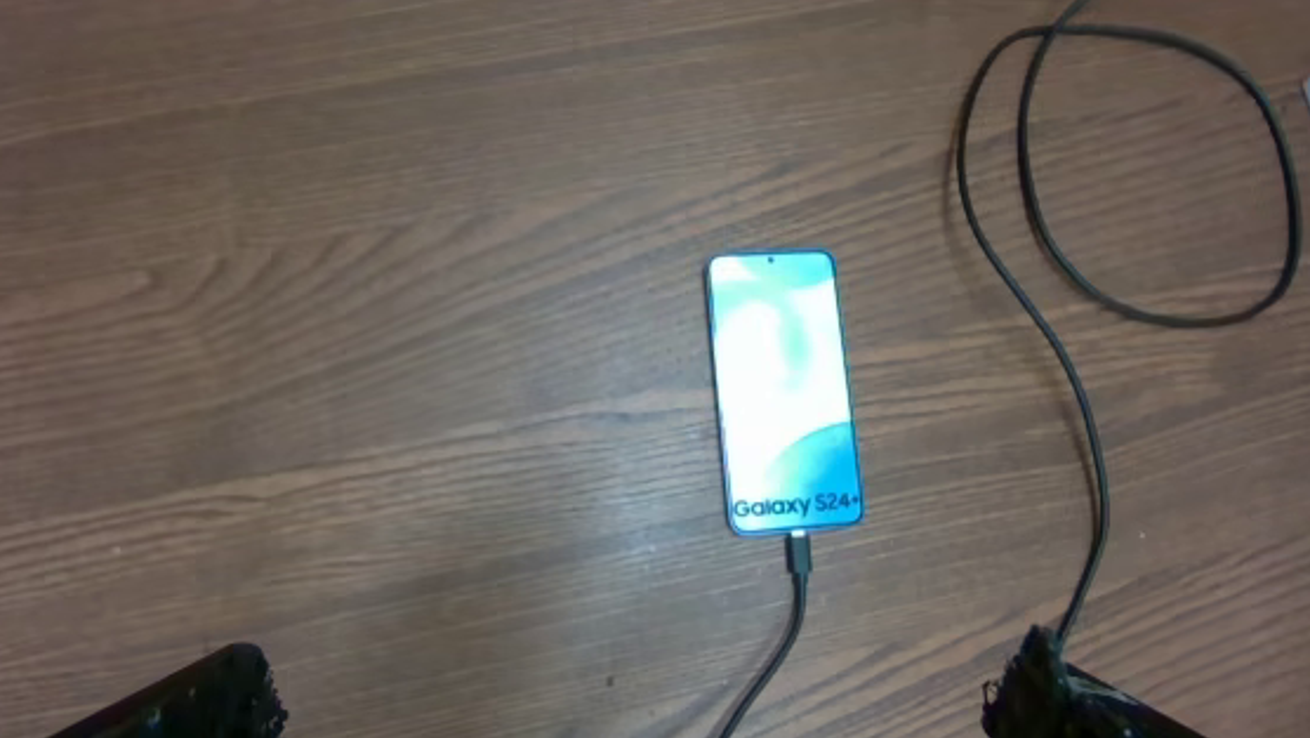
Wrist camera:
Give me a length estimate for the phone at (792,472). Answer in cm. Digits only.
15.8
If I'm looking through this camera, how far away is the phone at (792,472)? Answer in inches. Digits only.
16.5
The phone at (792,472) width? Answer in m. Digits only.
0.075
